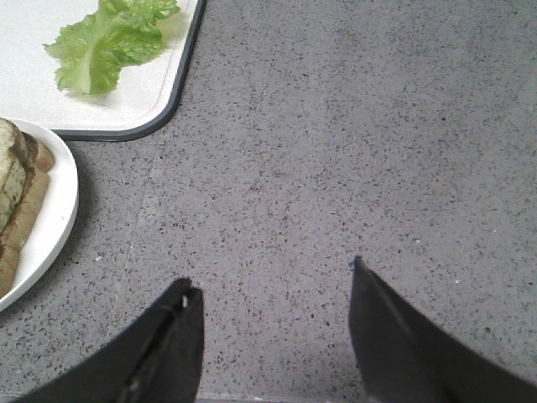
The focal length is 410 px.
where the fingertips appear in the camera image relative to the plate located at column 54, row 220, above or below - below
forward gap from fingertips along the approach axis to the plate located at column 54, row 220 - 17.9cm
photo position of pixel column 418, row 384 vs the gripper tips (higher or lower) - lower
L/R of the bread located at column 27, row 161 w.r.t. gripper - left
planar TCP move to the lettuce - left 14.4cm and up 7.1cm
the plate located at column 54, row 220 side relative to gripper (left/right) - left
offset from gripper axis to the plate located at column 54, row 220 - left 15.9cm and down 5.6cm
